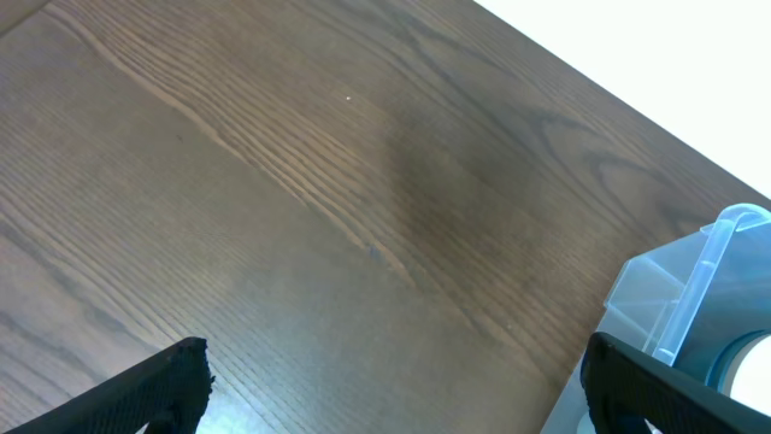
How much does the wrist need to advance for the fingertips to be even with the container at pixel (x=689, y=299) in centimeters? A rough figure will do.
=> roughly 16 cm
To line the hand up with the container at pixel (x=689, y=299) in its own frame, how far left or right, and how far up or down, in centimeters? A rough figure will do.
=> 23 cm to the right; 11 cm down
